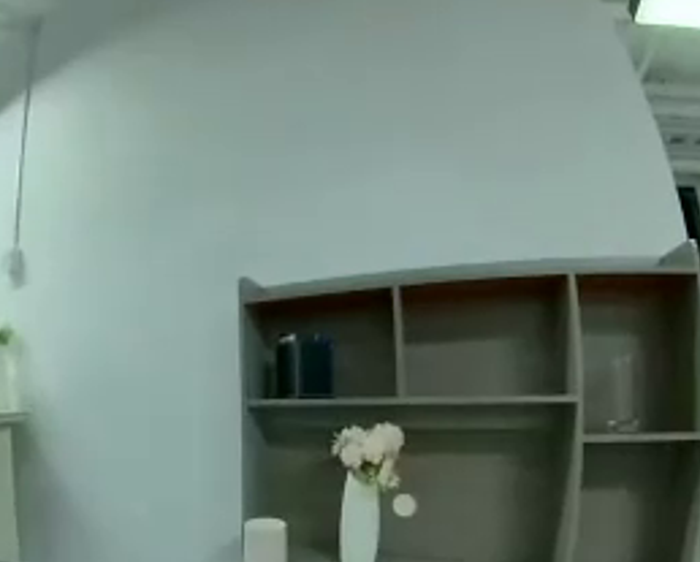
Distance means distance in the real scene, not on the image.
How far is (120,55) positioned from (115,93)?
0.169m

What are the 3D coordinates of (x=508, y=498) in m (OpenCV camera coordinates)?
(0.340, 0.400, 0.767)

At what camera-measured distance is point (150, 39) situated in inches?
49.98

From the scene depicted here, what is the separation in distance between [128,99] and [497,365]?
1.301m

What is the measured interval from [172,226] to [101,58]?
822 millimetres

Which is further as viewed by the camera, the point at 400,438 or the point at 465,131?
the point at 465,131

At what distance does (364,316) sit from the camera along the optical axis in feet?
2.921

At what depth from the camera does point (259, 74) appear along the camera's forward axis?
3.691 ft

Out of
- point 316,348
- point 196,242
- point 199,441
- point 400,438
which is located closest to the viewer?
point 400,438

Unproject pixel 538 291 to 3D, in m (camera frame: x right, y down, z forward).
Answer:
(0.365, 0.009, 0.838)

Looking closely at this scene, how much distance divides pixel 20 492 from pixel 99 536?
1.336 ft

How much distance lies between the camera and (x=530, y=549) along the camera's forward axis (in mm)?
725

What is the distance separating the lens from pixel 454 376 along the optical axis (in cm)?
85.4

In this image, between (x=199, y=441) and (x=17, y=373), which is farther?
(x=17, y=373)

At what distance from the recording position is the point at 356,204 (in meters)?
0.981

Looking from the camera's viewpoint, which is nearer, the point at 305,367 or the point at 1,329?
the point at 305,367

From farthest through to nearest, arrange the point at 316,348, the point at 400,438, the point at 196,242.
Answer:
1. the point at 196,242
2. the point at 316,348
3. the point at 400,438

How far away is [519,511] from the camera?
0.754 meters

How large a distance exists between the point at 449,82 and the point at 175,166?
726 millimetres

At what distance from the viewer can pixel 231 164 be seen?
107.6cm

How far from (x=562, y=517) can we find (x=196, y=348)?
0.871 meters

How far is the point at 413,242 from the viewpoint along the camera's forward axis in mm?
936

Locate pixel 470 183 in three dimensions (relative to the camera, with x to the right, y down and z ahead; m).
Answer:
(0.257, -0.209, 0.943)
